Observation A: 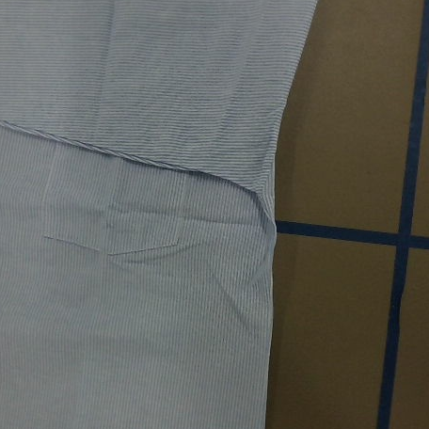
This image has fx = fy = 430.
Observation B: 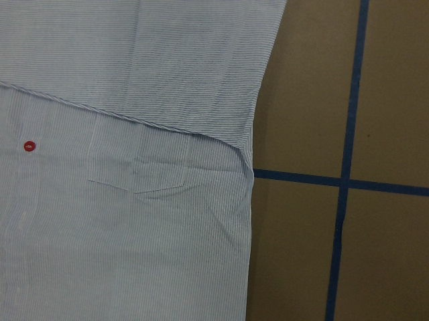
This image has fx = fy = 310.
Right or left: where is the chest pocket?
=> left
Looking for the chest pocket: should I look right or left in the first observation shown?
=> left
